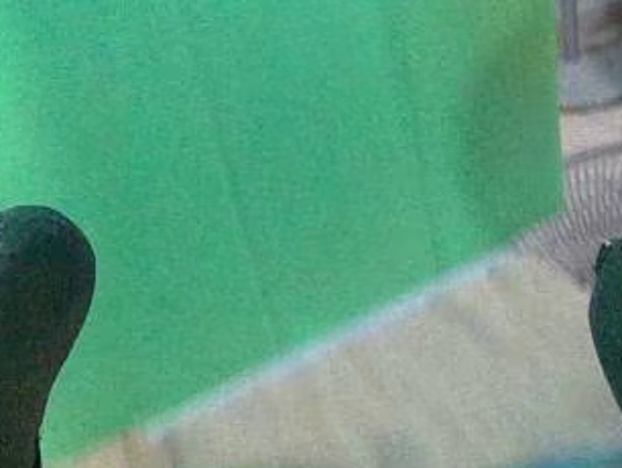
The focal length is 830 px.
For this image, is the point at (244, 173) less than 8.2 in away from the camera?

nope

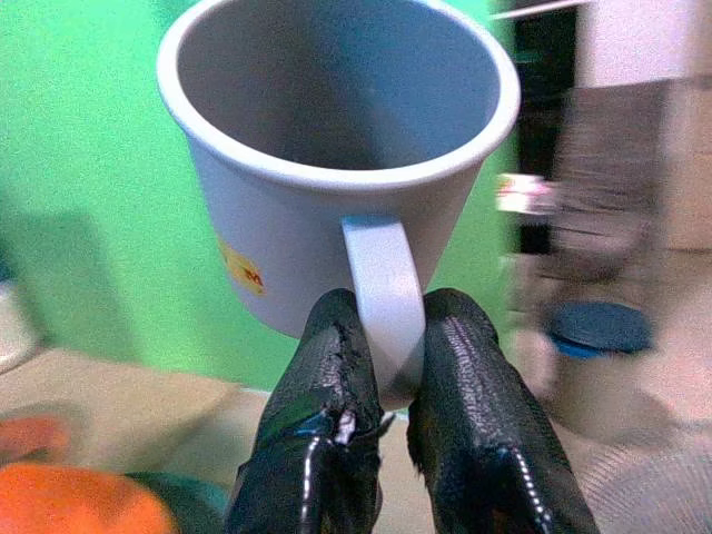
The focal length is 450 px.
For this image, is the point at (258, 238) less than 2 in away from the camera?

nope

